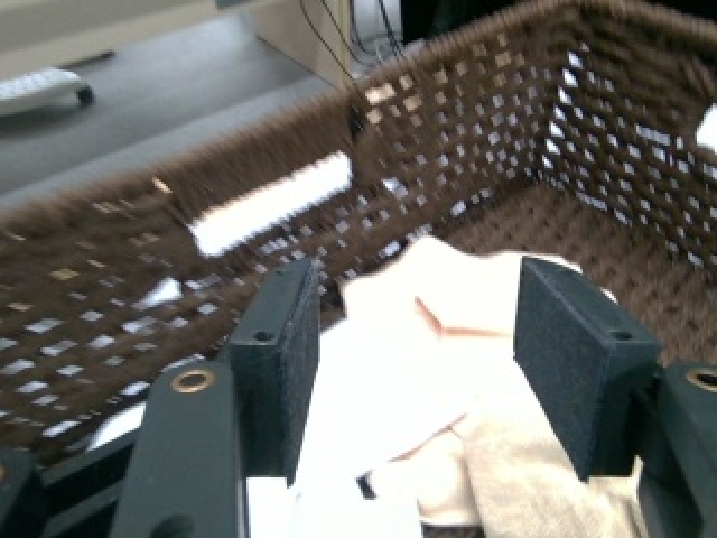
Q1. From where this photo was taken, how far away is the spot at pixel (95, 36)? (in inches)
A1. roughly 46.0 in

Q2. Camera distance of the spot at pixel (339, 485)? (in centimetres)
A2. roughly 18.4 cm

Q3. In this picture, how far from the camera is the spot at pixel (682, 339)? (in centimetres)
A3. roughly 23.5 cm

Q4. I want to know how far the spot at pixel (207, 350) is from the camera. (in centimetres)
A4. roughly 23.1 cm

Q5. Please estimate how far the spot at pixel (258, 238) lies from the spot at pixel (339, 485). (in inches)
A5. roughly 4.1 in

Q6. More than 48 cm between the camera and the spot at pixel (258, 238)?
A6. no

